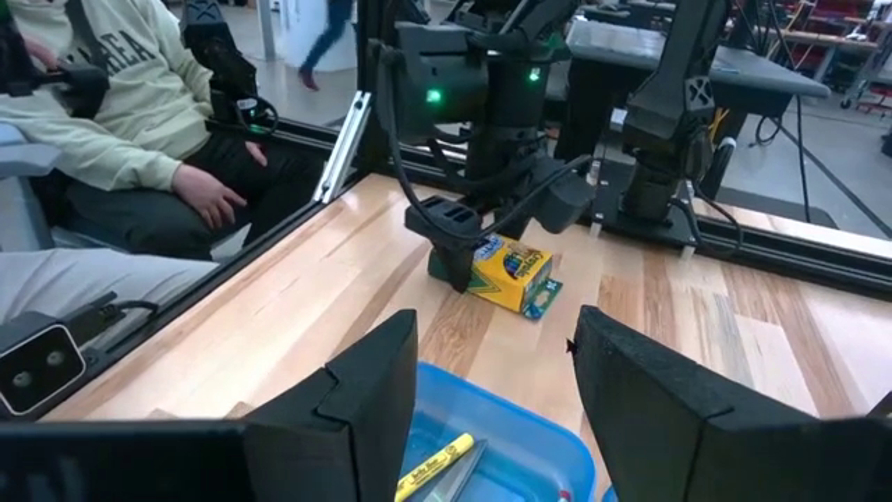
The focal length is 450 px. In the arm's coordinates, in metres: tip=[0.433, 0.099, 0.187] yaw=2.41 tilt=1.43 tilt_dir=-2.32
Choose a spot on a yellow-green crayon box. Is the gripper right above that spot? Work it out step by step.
Yellow-green crayon box: pixel (512, 280)
Going straight down, the gripper lands: below the image
Offset right in the image ≈ 0.059 m
Offset up in the image ≈ 0.249 m
Image right, in the arm's axes = (cos(yaw), sin(yaw)) = (cos(2.41), sin(2.41)) = (-0.744, 0.668)
Image up, in the arm's axes = (-sin(yaw), cos(yaw)) = (-0.668, -0.744)
Move = offset right * image right + offset up * image up = 0.059 * (-0.744, 0.668) + 0.249 * (-0.668, -0.744) = (-0.210, -0.146) m
Target = tip + move = (0.433, 0.099) + (-0.210, -0.146) = (0.223, -0.047) m
Length of the move = sqrt((-0.210)^2 + (-0.146)^2) = 0.256 m
Lined up (within 0.02 m)? 0.256 >= 0.02, so no
